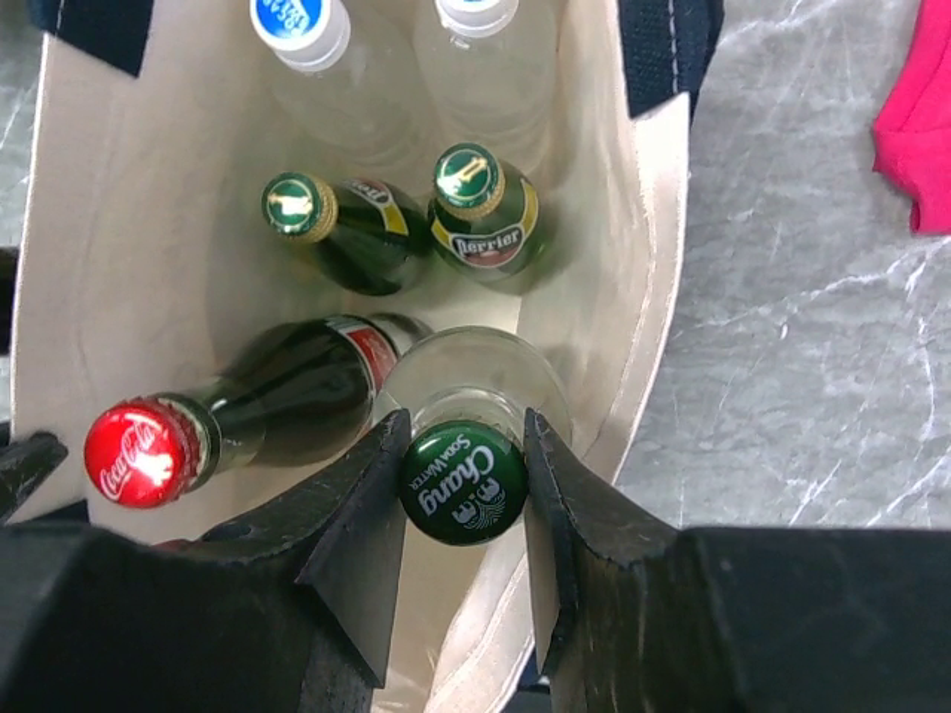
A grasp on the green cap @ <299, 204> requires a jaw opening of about thirty millimetres.
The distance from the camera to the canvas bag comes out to two hundred twenty-two millimetres.
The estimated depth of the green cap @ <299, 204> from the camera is two hundred thirty-one millimetres.
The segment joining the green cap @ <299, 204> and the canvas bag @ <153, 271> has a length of sixty-one millimetres.
